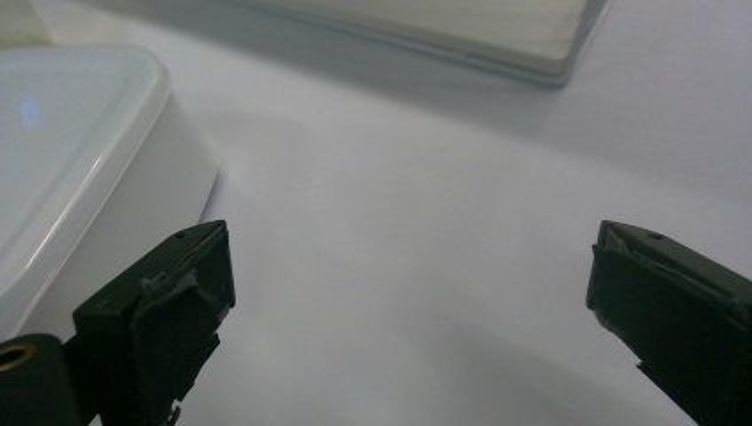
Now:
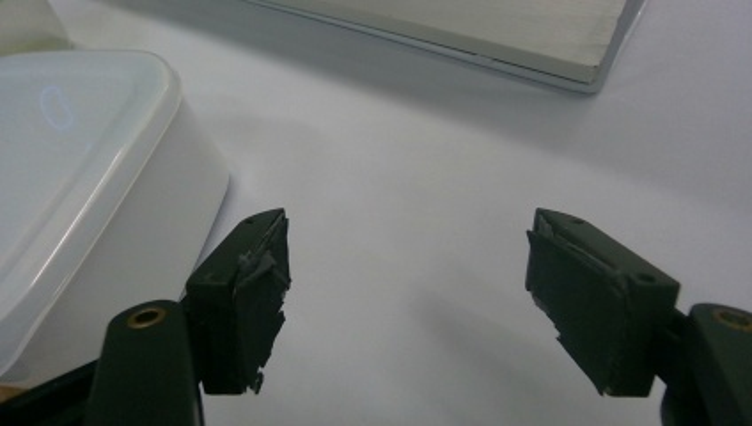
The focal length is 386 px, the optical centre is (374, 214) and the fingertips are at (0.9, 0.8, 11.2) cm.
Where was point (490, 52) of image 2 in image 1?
[465, 47]
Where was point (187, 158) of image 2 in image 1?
[176, 151]
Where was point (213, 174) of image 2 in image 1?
[200, 169]
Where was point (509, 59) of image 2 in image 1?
[484, 53]
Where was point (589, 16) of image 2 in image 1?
[556, 14]
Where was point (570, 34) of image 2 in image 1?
[539, 30]
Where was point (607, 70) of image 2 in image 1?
[573, 62]
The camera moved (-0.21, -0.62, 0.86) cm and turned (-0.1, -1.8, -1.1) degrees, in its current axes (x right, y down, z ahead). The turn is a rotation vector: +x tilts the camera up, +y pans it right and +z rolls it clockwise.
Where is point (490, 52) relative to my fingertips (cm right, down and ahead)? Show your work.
Same point in image 1: (465, 47)
Lens distortion: small
With the camera's turn undone = (465, 47) rotated by (0.1, 1.8, 1.1) degrees = (481, 47)
Shift in x = 481 − 490 = -9 px, too small to triangulate
Estimated depth ≈ 20.0 cm
Right of the camera = (x − centre x) × depth ÷ focal length = (490 − 374) × 20.0 ÷ 386 = 6.0 cm
Down from the camera = (y − centre y) × depth ÷ focal length = (52 − 214) × 20.0 ÷ 386 = -8.4 cm
Offset = (right, down, depth) − fingertips = (6.0, -8.4, 20.0) − (0.9, 0.8, 11.2) = (5.1, -9.2, 8.8) cm
Between the fingers? no
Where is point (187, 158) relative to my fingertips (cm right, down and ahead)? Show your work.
Same point in image 1: (176, 151)
Lens distortion: small, but the shift is too small to rely on once the turn is undone
Estimated depth ≈ 16.1 cm
Right of the camera = (x − centre x) × depth ÷ focal length = (187 − 374) × 16.1 ÷ 386 = -7.8 cm
Down from the camera = (y − centre y) × depth ÷ focal length = (158 − 214) × 16.1 ÷ 386 = -2.3 cm
Offset = (right, down, depth) − fingertips = (-7.8, -2.3, 16.1) − (0.9, 0.8, 11.2) = (-8.7, -3.1, 4.9) cm
Between the fingers? no
